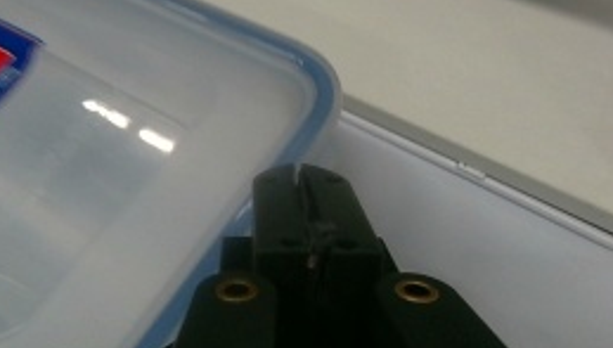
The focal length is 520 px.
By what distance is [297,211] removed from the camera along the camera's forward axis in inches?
3.70

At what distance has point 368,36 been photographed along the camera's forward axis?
21.3cm

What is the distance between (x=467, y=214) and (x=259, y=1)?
123 millimetres

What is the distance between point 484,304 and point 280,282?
4.41 inches

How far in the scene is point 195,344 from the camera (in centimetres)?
6.2

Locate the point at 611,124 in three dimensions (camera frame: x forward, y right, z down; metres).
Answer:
(0.192, 0.105, -0.017)

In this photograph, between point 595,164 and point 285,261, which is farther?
point 595,164

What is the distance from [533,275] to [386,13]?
116mm

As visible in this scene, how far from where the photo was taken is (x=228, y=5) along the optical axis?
0.729ft

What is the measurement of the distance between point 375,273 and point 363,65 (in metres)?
0.138

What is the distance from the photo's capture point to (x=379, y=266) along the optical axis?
0.081 m

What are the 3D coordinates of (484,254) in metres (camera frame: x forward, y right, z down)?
(0.180, 0.059, 0.027)

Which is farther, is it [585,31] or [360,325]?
[585,31]

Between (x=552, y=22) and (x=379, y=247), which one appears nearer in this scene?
(x=379, y=247)

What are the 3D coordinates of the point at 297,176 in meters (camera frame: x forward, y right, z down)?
(0.126, -0.003, 0.001)

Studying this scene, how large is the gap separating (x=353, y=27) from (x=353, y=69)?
23 millimetres

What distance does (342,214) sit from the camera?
93 millimetres

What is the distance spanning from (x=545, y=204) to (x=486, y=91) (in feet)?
0.150

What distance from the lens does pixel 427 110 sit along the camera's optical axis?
19.5 cm

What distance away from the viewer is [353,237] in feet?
0.277

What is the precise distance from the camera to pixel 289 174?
4.89 inches
